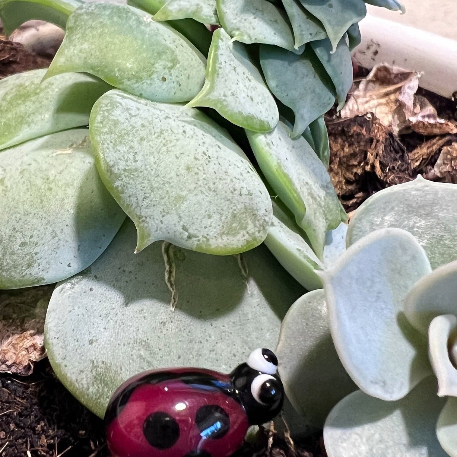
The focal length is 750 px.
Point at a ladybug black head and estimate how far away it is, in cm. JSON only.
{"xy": [259, 386], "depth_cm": 8.9}
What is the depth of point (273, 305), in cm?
10.7
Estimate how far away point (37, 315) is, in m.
0.108
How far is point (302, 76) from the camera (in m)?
0.109
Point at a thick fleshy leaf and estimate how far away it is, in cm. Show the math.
Pixel: (161, 313)
Edge pixels: (45, 339), (297, 283)
Span in pixels = √((297 - 45)² + (339 - 283)²) = 258 px
Real span ≈ 3.5 cm
Depth = focal length × real span / span in pixels = 750 × 3.5 / 258 = 10.2 cm
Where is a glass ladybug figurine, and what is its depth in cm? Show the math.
Pixel: (190, 415)
Edge pixels: (108, 444), (281, 382)
Span in pixels = √((281 - 108)² + (444 - 382)²) = 184 px
Real span ≈ 2.2 cm
Depth = focal length × real span / span in pixels = 750 × 2.2 / 184 = 9.0 cm
